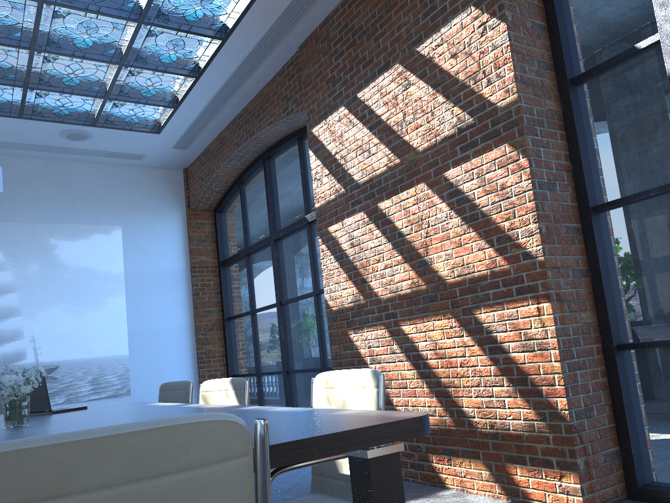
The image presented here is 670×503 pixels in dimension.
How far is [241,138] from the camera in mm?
6947

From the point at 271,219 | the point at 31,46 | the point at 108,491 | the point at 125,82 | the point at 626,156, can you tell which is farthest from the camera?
the point at 271,219

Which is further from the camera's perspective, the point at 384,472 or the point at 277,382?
the point at 277,382

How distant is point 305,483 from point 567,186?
300 centimetres

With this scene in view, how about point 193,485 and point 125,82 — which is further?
point 125,82

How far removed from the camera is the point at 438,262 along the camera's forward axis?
4.03 metres

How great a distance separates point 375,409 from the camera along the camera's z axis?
2235 millimetres

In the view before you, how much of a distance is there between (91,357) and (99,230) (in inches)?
68.1

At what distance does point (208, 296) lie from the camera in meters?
8.51

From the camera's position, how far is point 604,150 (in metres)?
3.48

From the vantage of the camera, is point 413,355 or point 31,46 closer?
point 413,355

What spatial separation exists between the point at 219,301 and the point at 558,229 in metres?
6.03

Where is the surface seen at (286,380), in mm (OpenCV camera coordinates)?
(-574, 1259, 6922)

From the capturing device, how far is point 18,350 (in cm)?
721

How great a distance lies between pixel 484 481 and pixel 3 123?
249 inches

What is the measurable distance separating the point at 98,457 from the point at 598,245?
330cm

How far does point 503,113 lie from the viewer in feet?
11.6

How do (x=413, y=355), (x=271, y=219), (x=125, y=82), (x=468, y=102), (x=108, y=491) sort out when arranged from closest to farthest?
(x=108, y=491) → (x=468, y=102) → (x=413, y=355) → (x=125, y=82) → (x=271, y=219)

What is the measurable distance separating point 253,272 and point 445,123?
440 centimetres

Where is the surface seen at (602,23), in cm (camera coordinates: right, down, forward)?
(161, -150, 348)

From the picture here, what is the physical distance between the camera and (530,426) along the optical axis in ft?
11.1

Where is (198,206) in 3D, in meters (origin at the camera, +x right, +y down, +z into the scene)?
(-2.02, -1.01, 8.58)

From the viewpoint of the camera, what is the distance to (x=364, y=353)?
4805 millimetres
